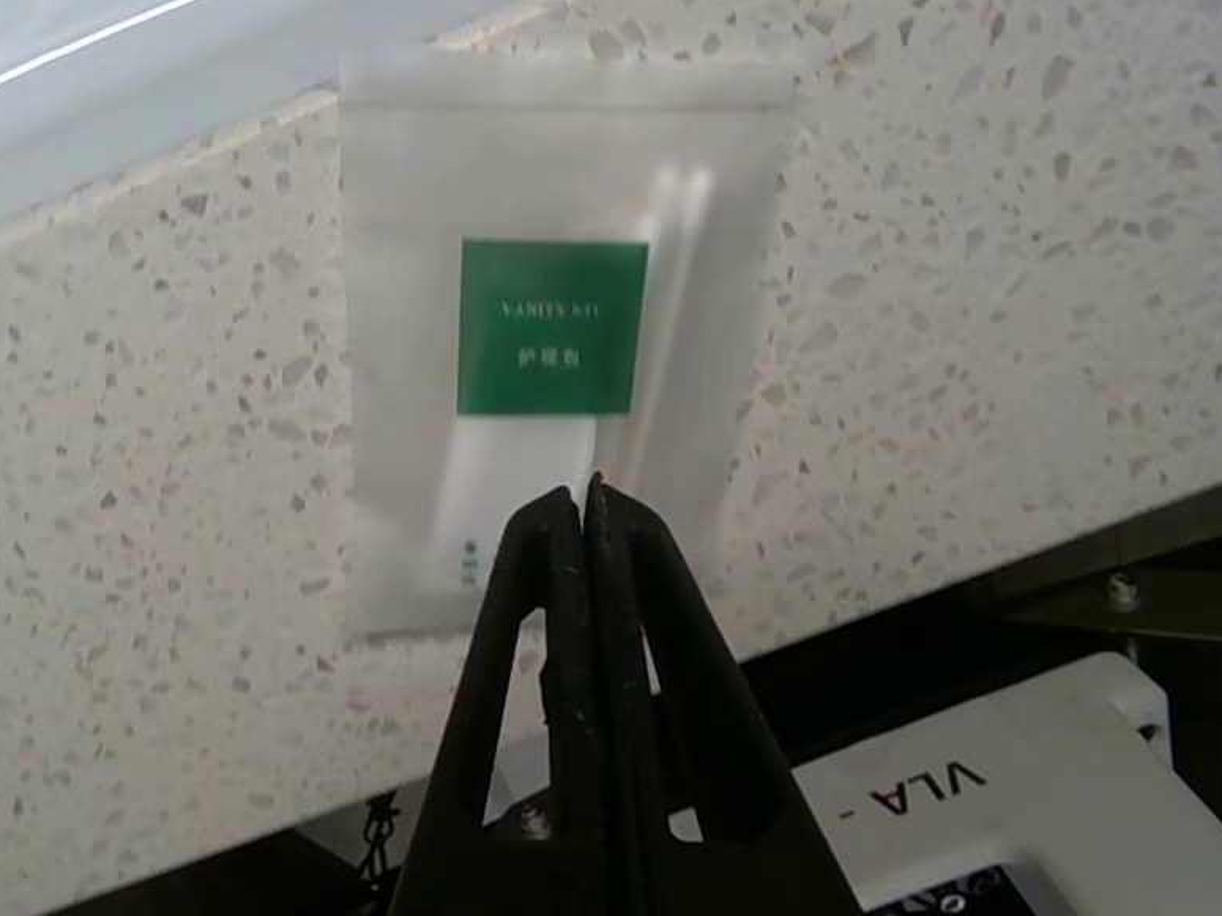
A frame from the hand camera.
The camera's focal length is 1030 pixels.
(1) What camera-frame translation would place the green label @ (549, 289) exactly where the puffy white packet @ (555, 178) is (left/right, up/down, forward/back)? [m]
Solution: 0.001m to the right, then 0.015m up, then 0.007m back
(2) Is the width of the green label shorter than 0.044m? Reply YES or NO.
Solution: YES
